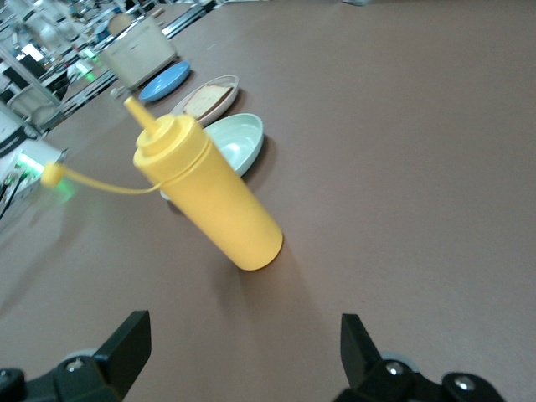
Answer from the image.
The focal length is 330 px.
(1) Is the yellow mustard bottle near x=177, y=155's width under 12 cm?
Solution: Yes.
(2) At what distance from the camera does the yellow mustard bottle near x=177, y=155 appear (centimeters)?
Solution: 24.6 cm.
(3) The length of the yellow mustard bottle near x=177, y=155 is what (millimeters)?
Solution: 200 mm.
